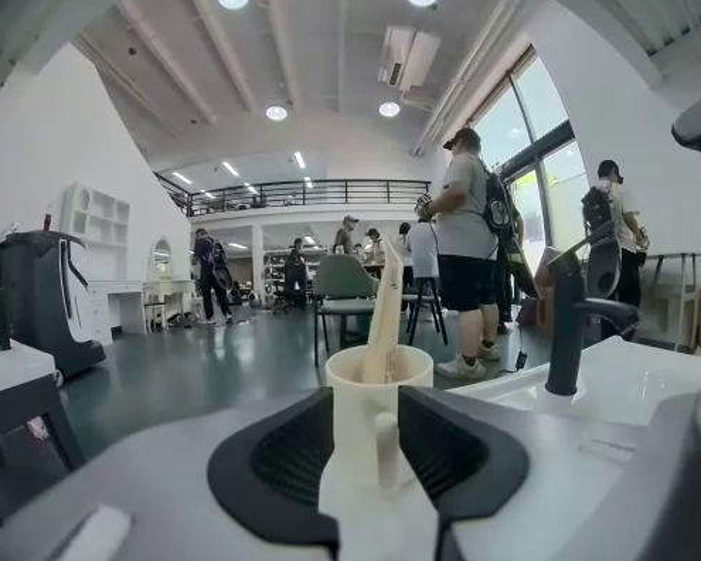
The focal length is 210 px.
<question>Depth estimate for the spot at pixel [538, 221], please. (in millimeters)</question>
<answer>2724 millimeters.</answer>
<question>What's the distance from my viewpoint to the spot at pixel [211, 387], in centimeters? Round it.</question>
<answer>122 centimeters.</answer>
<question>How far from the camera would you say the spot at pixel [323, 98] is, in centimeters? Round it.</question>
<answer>555 centimeters.</answer>
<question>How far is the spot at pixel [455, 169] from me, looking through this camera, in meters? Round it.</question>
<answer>1.15 meters.</answer>
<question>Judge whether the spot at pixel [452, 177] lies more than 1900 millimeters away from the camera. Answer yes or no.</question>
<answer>No.</answer>
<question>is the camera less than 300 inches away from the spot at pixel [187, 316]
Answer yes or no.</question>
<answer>Yes.</answer>
